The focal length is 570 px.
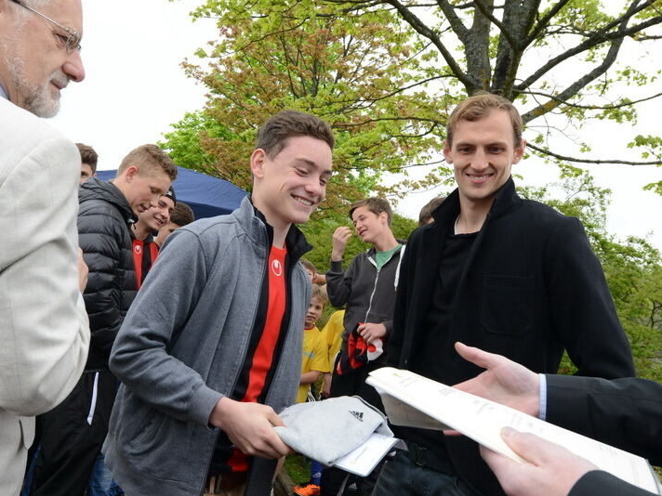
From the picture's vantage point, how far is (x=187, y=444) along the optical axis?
2.07 meters

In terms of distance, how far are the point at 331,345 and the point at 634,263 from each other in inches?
147

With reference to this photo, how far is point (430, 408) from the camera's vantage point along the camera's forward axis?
116cm

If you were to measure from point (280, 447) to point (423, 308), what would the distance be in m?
0.98

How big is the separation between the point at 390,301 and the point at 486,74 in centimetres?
322

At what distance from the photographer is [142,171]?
442cm

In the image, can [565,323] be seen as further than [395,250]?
No

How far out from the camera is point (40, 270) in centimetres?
138

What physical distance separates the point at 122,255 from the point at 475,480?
268 centimetres

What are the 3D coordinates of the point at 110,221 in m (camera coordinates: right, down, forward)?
(-1.42, -0.17, 3.67)

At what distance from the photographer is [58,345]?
143 cm

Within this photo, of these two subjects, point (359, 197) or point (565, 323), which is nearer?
point (565, 323)

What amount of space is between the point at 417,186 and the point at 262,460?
16.1 m

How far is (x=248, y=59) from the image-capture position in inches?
458

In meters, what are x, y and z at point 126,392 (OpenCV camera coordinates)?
(-0.81, 0.57, 2.25)

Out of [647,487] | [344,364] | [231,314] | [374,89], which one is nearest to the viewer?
[647,487]

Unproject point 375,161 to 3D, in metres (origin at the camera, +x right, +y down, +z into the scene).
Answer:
(0.82, -1.63, 10.73)

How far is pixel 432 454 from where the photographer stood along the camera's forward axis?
2.35m

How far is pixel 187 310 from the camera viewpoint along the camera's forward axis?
2118mm

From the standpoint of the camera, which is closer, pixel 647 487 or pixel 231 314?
pixel 647 487

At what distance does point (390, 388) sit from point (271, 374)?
3.63 ft

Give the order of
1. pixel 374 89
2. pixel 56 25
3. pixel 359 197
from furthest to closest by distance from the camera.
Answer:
pixel 359 197 → pixel 374 89 → pixel 56 25

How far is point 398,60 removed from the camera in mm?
16241
